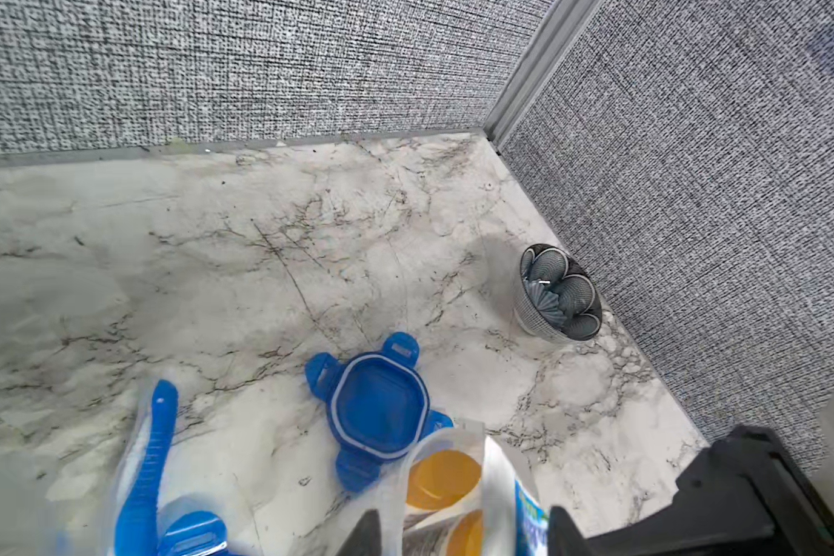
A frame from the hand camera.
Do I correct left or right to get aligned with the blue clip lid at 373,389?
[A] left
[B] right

[A] left

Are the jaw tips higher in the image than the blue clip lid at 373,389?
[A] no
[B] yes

[A] no

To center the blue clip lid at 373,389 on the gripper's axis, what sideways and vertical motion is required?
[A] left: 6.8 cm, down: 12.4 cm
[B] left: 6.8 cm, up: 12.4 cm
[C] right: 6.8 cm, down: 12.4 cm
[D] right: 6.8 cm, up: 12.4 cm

[A] left: 6.8 cm, down: 12.4 cm

